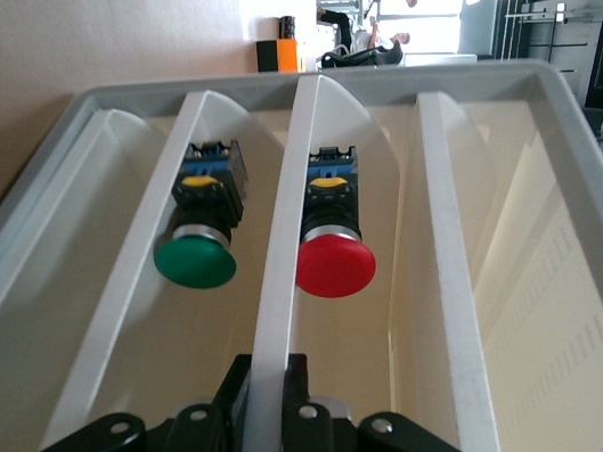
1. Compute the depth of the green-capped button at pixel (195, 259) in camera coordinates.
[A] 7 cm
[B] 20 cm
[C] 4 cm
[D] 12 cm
B
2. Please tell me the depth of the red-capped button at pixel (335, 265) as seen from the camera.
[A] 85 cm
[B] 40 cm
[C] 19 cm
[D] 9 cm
C
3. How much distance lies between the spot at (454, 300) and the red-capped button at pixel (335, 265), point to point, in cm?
5 cm
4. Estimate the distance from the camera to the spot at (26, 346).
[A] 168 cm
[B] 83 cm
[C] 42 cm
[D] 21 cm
D
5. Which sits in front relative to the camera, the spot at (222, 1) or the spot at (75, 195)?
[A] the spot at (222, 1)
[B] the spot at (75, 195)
B
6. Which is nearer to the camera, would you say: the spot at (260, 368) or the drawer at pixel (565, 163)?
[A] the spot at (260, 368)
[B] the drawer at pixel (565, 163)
A
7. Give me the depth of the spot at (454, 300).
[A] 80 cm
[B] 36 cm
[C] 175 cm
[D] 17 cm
D
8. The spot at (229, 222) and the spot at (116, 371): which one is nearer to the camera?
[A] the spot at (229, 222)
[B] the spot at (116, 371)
B
